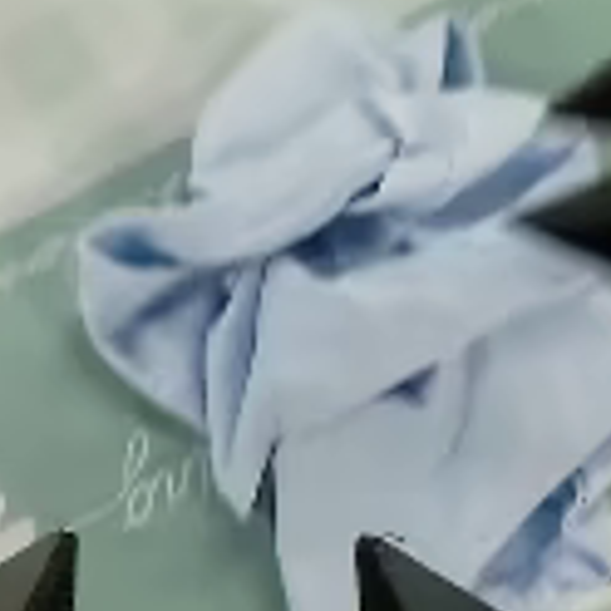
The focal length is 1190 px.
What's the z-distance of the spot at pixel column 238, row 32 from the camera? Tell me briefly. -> It's about 56.2 centimetres away.
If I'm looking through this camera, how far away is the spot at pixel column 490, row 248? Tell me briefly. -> 58.3 centimetres or so.
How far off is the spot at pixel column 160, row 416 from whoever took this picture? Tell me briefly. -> I'd estimate 52.9 centimetres.
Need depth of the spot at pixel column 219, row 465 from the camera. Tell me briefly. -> Somewhere near 53.3 centimetres.
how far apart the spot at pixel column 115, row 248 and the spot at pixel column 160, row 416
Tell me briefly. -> About 7.8 centimetres.
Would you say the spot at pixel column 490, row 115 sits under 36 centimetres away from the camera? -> No
